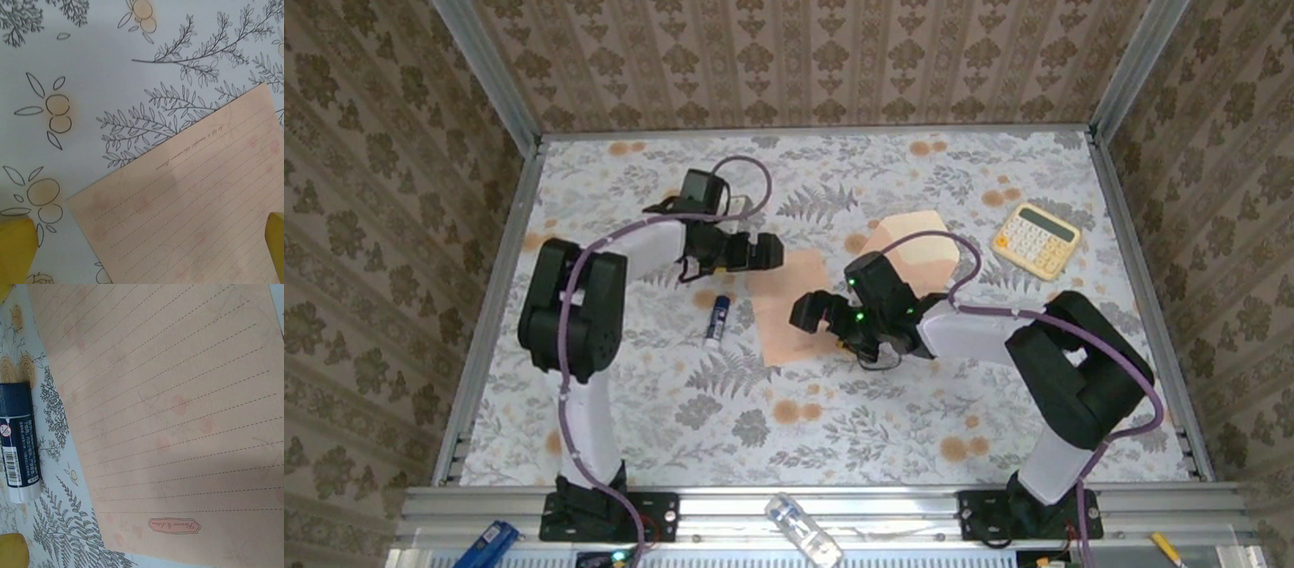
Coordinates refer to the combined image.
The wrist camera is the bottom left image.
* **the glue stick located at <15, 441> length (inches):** 3.8
